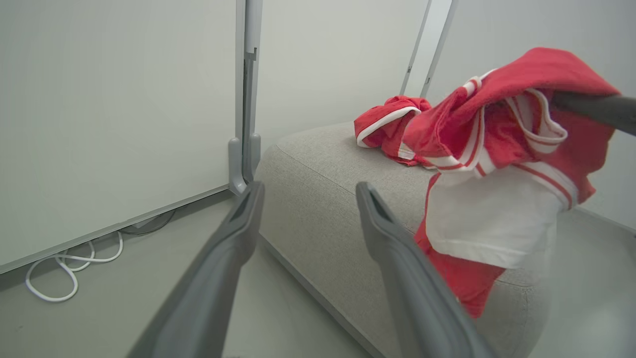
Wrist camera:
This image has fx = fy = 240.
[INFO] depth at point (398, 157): 458 mm.
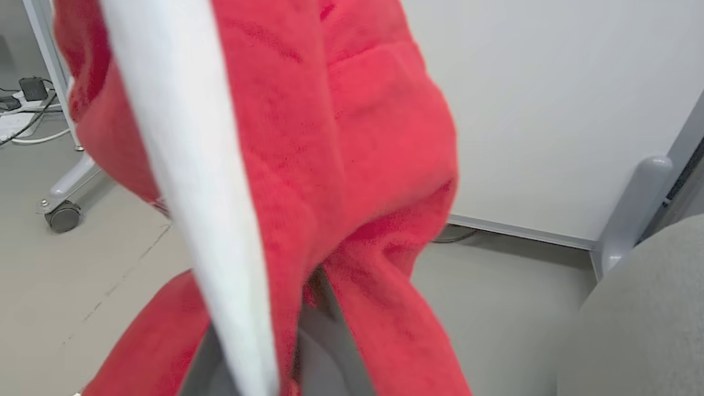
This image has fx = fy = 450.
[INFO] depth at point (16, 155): 988 mm.
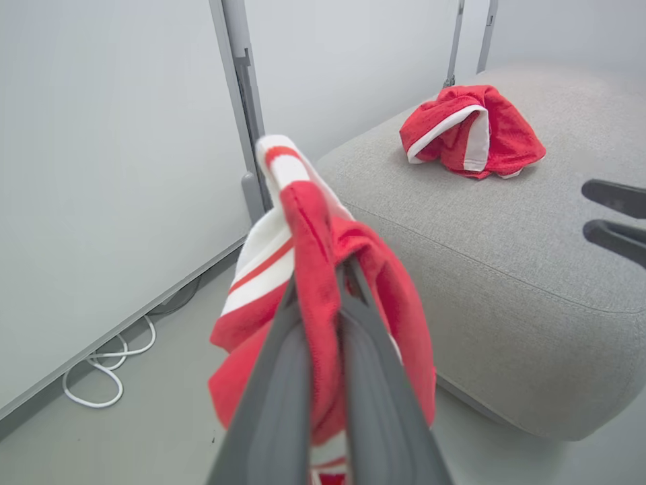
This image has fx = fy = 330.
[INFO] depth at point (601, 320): 318 mm.
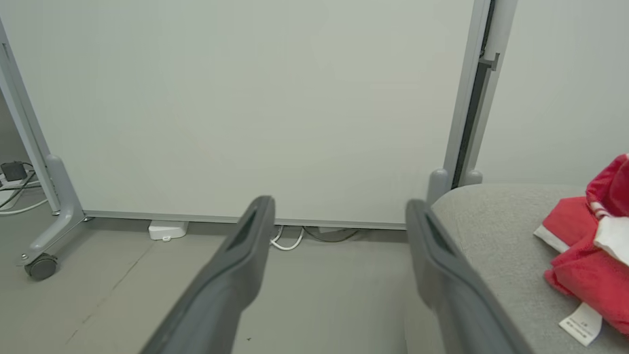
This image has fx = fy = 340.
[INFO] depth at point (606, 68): 601 mm.
